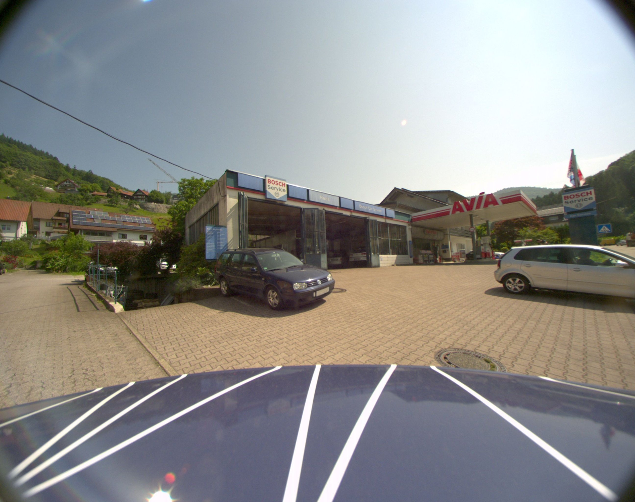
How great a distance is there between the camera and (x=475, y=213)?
58.9 feet

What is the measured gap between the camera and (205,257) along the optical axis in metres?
10.3

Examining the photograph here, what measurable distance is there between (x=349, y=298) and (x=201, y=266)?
22.5ft

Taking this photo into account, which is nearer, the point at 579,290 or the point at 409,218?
the point at 579,290

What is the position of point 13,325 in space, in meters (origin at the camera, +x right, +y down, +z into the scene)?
(-7.52, 1.76, 5.48)

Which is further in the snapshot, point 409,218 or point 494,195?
point 409,218

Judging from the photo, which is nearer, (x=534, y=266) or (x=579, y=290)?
(x=579, y=290)

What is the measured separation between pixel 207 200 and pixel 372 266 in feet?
38.1

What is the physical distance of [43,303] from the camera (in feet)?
26.0

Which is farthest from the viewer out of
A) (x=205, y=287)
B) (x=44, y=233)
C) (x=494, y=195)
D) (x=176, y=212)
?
(x=44, y=233)

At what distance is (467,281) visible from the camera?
31.8 feet

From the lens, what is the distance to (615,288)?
5165 millimetres

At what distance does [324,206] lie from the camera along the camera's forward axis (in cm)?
1403

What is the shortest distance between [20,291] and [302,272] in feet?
49.6

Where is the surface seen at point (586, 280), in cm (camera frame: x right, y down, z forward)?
(658, 67, 548)

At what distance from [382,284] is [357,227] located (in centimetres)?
1287

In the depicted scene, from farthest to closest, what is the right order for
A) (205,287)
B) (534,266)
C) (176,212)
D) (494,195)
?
1. (176,212)
2. (494,195)
3. (205,287)
4. (534,266)

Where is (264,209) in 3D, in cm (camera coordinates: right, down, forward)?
(-342, -276, 1406)

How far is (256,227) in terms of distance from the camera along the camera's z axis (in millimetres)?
21091

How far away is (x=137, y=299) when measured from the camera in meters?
14.5

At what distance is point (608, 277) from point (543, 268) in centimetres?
110

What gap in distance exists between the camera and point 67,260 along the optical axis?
2712 centimetres

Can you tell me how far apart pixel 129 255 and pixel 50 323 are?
1121cm
